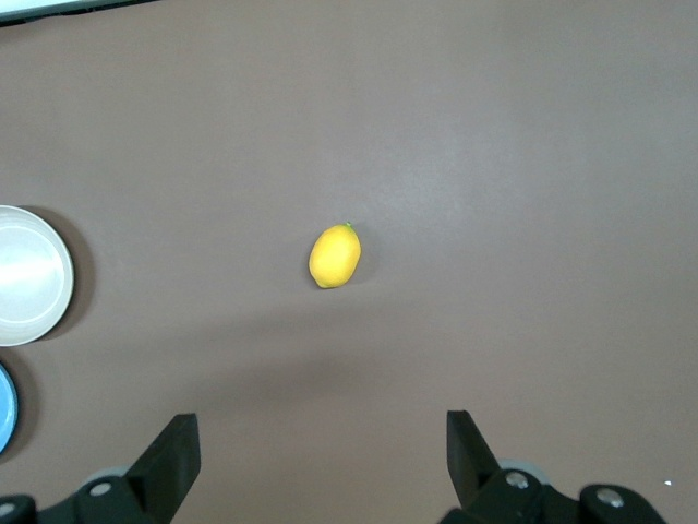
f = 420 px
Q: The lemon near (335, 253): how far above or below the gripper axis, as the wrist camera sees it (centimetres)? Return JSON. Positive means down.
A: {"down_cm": -2.8}
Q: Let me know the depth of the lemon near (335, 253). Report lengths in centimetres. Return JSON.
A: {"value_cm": 53.8}
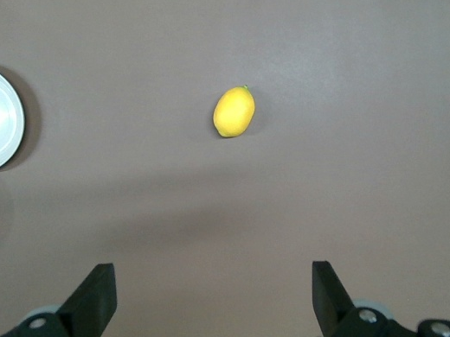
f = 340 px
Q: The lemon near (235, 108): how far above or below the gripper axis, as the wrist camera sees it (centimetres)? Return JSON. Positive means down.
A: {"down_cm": -7.4}
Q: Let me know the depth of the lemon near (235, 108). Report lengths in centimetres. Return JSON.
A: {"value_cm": 53.6}
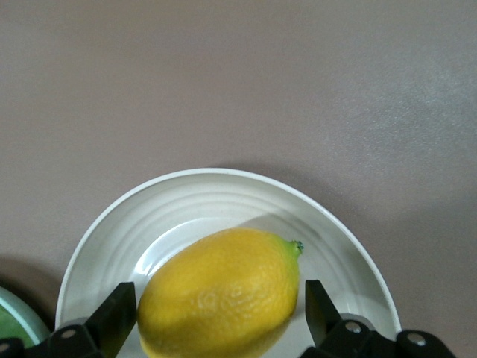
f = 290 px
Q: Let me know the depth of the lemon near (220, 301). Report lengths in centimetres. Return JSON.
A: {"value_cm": 12.3}
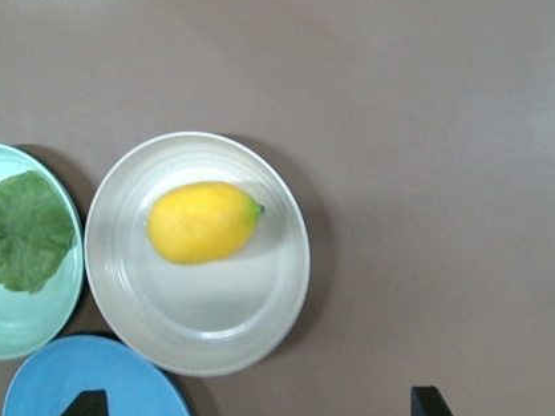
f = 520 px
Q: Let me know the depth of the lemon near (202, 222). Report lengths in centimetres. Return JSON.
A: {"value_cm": 38.4}
